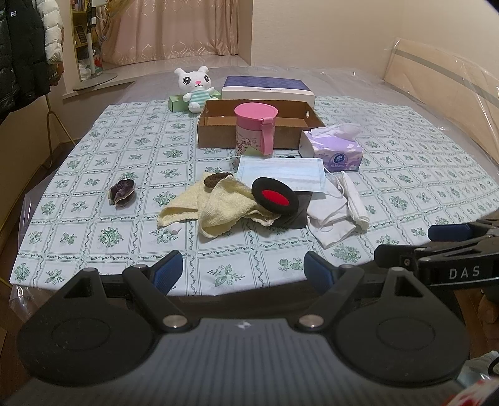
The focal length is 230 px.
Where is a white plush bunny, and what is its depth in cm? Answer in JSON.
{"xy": [195, 83], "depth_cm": 72.1}
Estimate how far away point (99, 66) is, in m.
1.68
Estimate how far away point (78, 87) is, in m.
1.31
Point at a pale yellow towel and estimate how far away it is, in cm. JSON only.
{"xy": [217, 207], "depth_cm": 37.2}
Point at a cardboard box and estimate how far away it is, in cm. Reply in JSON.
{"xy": [295, 116], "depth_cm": 74.7}
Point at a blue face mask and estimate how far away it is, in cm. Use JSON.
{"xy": [302, 174], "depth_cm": 44.6}
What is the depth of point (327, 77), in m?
1.30
